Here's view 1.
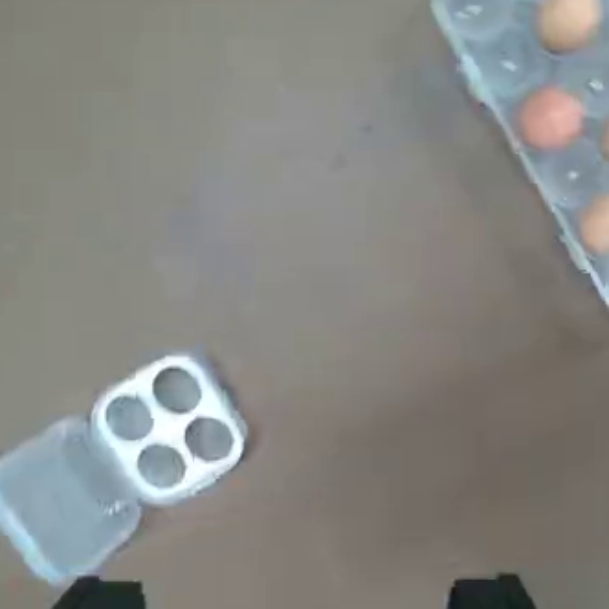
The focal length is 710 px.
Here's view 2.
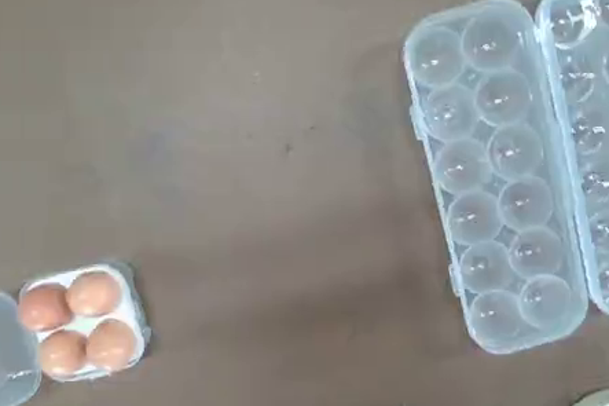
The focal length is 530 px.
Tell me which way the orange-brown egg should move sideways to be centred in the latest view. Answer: right
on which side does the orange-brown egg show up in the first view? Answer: right
